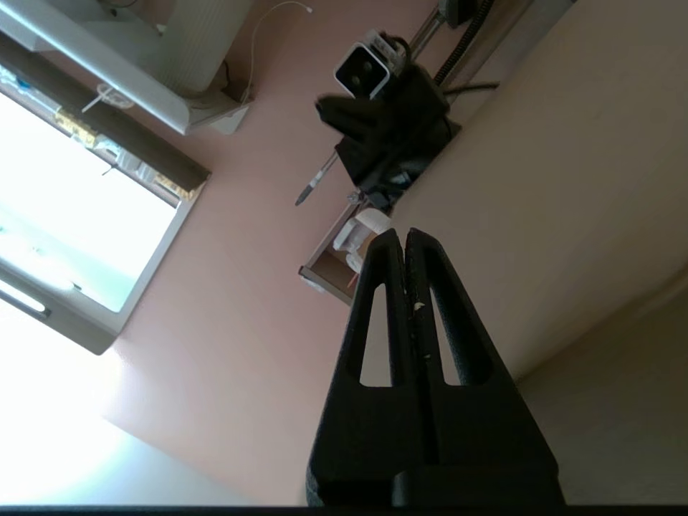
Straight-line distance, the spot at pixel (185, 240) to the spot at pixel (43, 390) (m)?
roughly 1.084 m
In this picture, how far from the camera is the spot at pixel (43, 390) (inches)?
It's about 83.4 in away.
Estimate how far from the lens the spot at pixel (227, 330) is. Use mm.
Somewhere near 1868 mm.
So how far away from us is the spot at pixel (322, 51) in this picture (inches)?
Looks like 54.1 in.
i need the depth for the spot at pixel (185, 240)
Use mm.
The camera is 1730 mm from the spot at pixel (185, 240).
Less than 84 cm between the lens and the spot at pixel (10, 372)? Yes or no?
no
